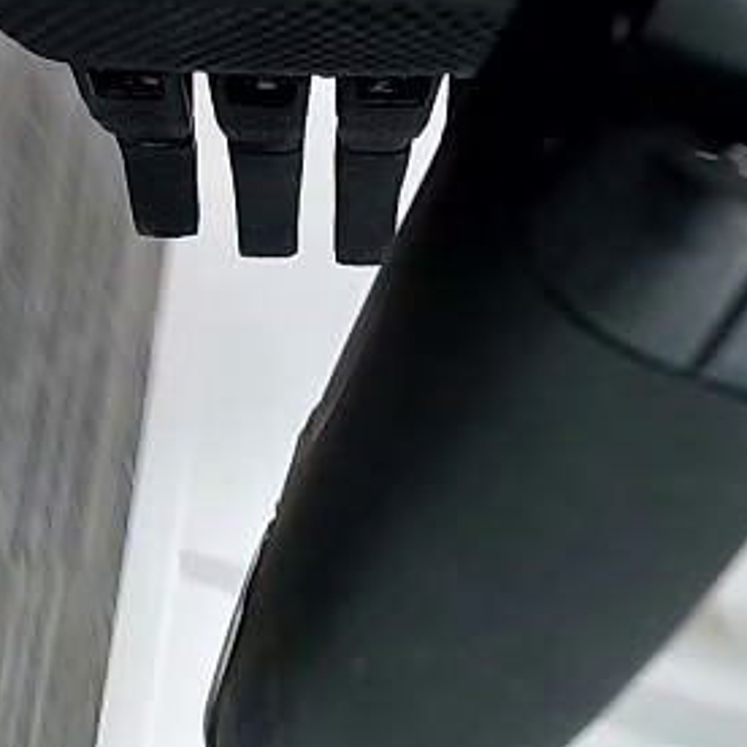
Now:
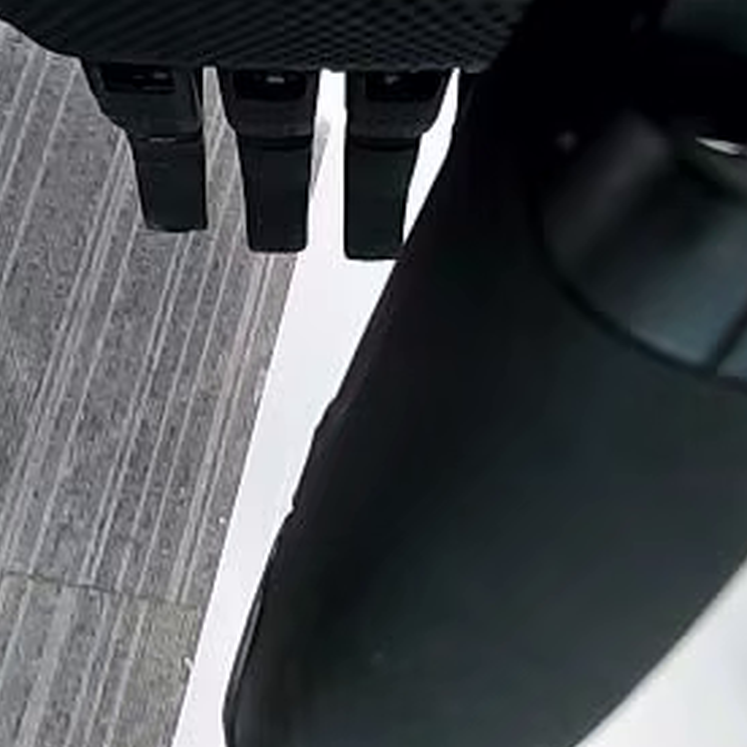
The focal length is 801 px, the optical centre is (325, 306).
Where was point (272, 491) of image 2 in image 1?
[179, 435]
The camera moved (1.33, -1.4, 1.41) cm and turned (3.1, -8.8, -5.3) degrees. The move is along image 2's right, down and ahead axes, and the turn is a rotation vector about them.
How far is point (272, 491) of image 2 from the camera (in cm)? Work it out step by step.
Same point in image 1: (179, 435)
Lens distortion: small
With the camera's turn undone = (179, 435) rotated by (-3.1, 8.8, 5.3) degrees = (290, 469)
Disparity in y = 469 - 491 = -22 px
Pixels from centre = 469 - 306 = 163 px
Depth = (focal length * move down - pixels from centre * move ahead) / disparity = (801 * (-1.4) - 163 * 1.41) / (-22) = (-1121.4 - 229.83) / (-22) = -1351.23 / (-22) = 61.4 cm
